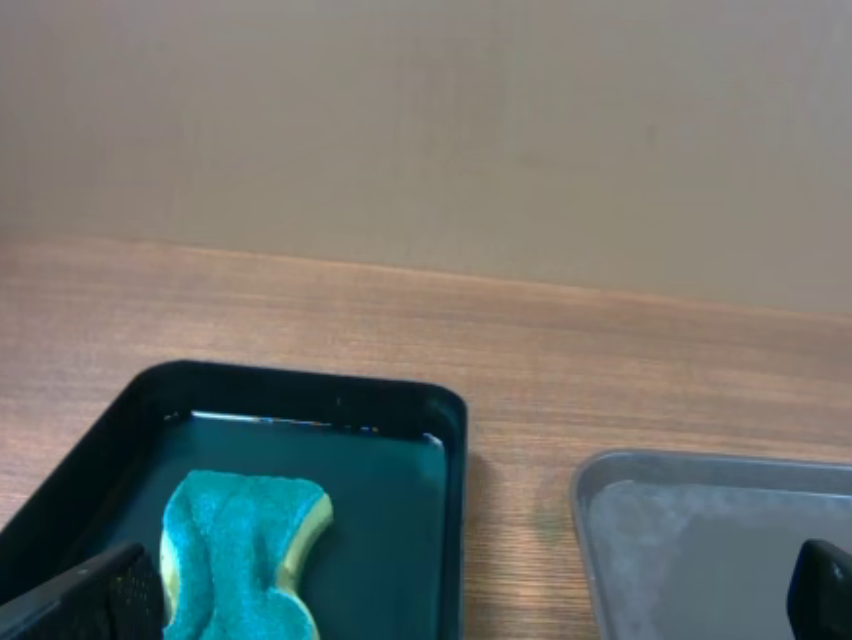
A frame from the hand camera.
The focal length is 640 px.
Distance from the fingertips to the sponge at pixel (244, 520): 211 millimeters.
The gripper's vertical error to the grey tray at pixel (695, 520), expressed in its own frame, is 166 millimeters down.
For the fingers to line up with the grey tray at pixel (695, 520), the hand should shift 122 millimeters right.
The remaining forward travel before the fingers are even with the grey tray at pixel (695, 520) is 204 millimeters.
